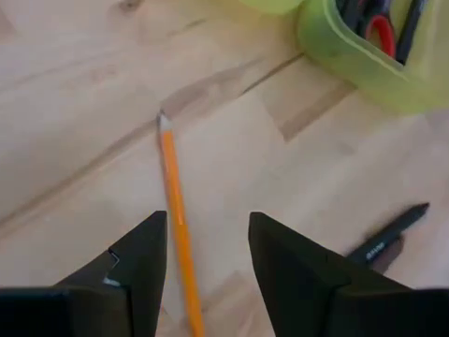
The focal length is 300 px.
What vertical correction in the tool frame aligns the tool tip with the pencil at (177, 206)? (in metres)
You'd move 0.024 m down.
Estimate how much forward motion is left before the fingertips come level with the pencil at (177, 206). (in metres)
Around 0.063 m to go.
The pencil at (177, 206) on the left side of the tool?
yes
